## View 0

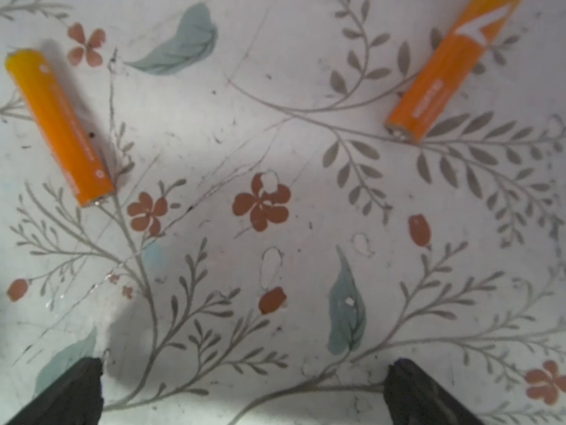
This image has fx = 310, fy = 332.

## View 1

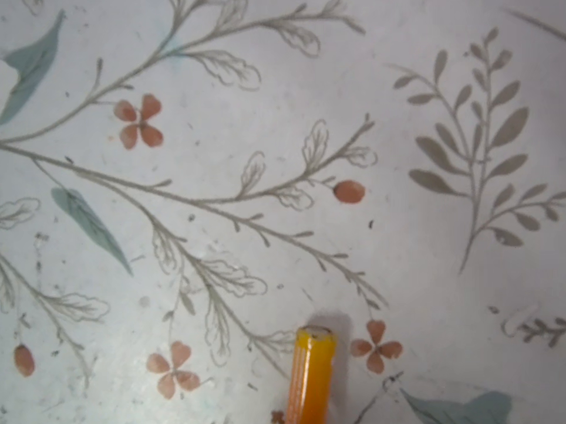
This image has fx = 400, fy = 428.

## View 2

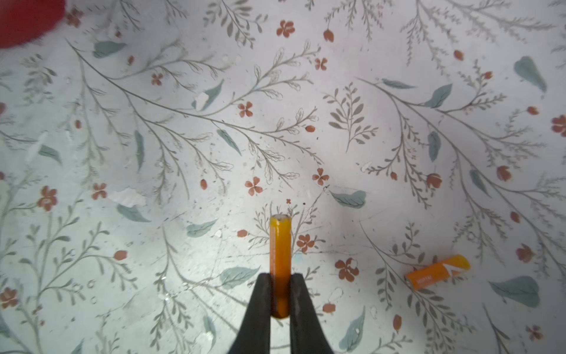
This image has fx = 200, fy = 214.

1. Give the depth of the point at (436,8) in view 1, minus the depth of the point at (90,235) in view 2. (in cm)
-6 centimeters
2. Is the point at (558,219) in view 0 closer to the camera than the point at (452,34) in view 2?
Yes
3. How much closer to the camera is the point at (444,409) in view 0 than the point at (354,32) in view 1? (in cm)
3 centimeters
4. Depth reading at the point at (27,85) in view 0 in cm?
8 centimeters
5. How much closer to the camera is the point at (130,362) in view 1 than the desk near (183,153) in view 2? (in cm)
6 centimeters
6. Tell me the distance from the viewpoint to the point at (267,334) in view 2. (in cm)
7 centimeters
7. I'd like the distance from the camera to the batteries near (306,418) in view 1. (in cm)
9 centimeters
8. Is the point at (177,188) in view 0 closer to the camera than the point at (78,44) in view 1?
Yes
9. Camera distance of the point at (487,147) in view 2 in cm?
16 centimeters
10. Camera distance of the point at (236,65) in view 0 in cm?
9 centimeters
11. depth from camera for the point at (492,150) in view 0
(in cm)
10 centimeters
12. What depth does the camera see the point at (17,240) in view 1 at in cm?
11 centimeters
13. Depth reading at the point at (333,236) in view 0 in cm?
10 centimeters
